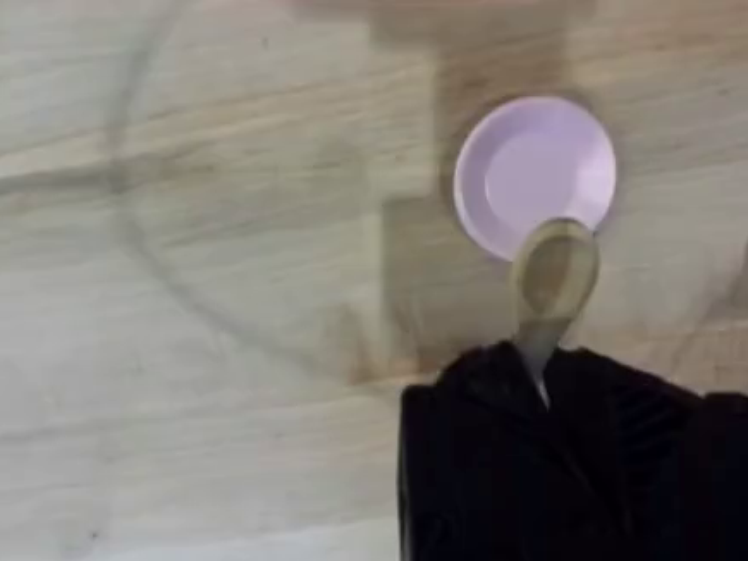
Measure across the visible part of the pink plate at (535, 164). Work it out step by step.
Physical span: about 8.0 cm
Edges: (454, 203), (610, 141)
Span in the image = sqrt((610 - 454)^2 + (203 - 141)^2) = 168 px
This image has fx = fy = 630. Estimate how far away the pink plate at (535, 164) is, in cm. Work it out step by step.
Depth = focal length * physical span / span in the image = 630 * 8.0 / 168 = 30.0 cm
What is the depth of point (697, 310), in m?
0.34
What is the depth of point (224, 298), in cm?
33.3
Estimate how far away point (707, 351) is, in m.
0.35
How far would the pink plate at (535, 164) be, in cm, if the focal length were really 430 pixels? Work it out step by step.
Depth = focal length * physical span / span in the image = 430 * 8.0 / 168 = 20.5 cm
